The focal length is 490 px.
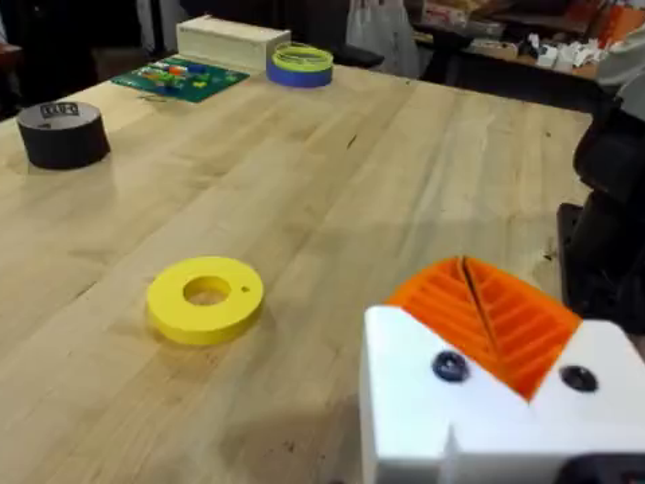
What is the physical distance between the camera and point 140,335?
37.2 cm

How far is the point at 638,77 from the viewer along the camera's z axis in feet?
1.214

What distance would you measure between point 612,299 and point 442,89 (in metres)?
0.607

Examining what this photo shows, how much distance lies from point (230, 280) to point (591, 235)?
32.3 cm

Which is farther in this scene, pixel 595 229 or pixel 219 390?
pixel 595 229

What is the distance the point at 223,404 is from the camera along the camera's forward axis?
1.076 feet

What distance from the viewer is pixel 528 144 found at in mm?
736

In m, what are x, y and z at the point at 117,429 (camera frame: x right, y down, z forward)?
(-0.127, 0.117, 0.309)

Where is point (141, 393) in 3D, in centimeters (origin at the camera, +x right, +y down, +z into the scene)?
(-12.0, 10.1, 33.1)

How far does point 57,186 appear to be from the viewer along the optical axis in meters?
0.539

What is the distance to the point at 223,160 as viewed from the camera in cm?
61.4

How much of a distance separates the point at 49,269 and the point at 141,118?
33.6 cm

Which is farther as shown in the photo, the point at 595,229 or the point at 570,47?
the point at 570,47

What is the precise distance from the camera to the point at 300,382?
34.6cm

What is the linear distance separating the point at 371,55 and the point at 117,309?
3.553 feet

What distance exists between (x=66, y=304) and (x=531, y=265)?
420 millimetres

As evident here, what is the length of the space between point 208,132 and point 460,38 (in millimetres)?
1161

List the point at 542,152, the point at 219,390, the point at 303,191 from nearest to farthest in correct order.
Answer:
the point at 219,390 → the point at 303,191 → the point at 542,152

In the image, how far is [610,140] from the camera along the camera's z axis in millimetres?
390

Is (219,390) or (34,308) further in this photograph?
(34,308)

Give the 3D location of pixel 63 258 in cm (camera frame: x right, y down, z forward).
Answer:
(-22.7, 1.5, 44.0)

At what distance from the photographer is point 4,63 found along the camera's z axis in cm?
124.9

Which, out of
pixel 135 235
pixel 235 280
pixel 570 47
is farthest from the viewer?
pixel 570 47
